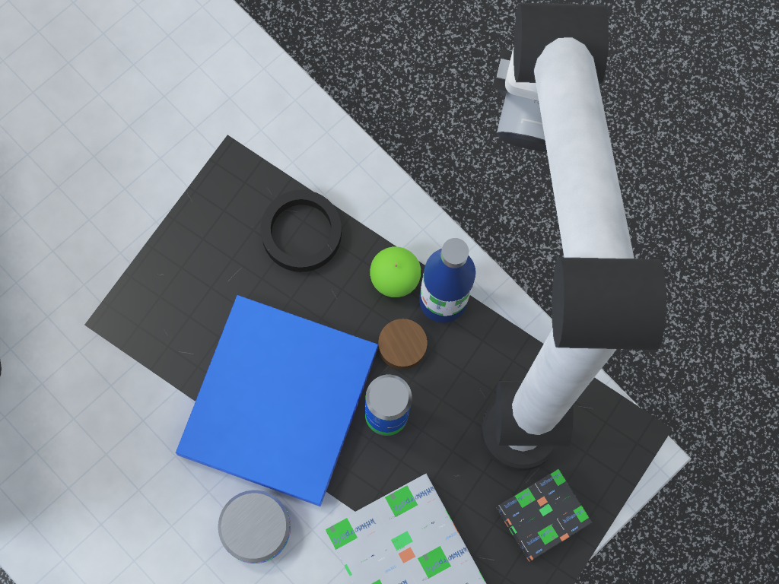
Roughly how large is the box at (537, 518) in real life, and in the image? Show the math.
Physical span ≈ 8.8 cm
Edge pixels: (512, 534), (574, 495)
Span in the image = sqrt((574 - 512)^2 + (534 - 495)^2) = 73 px
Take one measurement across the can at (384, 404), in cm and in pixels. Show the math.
Physical span ≈ 5.0 cm
Edge pixels: (365, 402), (409, 408)
Span in the image = sqrt((409 - 365)^2 + (408 - 402)^2) = 44 px
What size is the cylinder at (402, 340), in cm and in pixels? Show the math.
Physical span ≈ 6.3 cm
Edge pixels: (402, 318), (402, 369)
Span in the image = 369 - 318 = 51 px
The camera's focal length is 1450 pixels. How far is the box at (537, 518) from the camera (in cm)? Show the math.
Distance from the camera = focal length * physical span / span in the image = 1450 * 8.8 / 73 = 174.8 cm
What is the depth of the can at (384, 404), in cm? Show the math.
Distance from the camera = focal length * physical span / span in the image = 1450 * 5.0 / 44 = 164.8 cm
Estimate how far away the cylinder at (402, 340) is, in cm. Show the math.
Distance from the camera = focal length * physical span / span in the image = 1450 * 6.3 / 51 = 179.1 cm
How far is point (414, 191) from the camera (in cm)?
185.1
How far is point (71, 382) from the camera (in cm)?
178.3
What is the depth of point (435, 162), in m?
2.728
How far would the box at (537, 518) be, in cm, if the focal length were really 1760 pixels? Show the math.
Distance from the camera = focal length * physical span / span in the image = 1760 * 8.8 / 73 = 212.2 cm
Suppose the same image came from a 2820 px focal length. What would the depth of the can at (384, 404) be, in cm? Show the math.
Distance from the camera = focal length * physical span / span in the image = 2820 * 5.0 / 44 = 320.5 cm
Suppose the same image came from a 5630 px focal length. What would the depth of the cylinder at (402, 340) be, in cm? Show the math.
Distance from the camera = focal length * physical span / span in the image = 5630 * 6.3 / 51 = 695.5 cm
